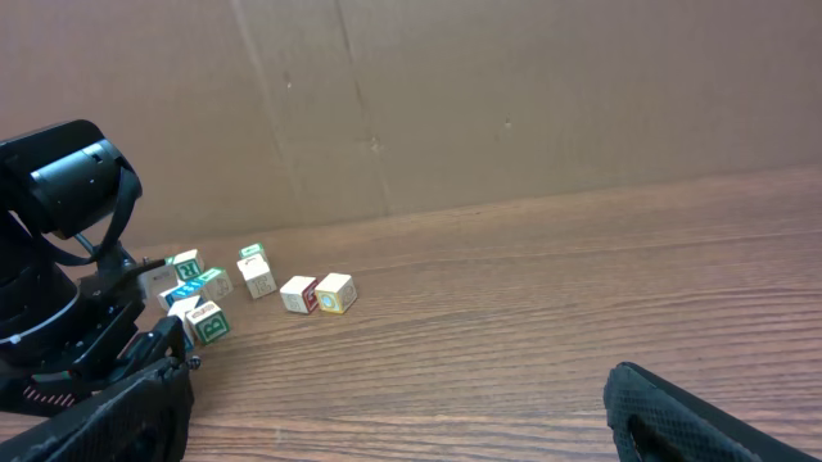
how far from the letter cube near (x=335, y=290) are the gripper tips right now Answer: Roughly 34.6 centimetres.
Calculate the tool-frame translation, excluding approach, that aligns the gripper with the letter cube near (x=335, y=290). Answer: Left 7.6 centimetres; down 16.6 centimetres.
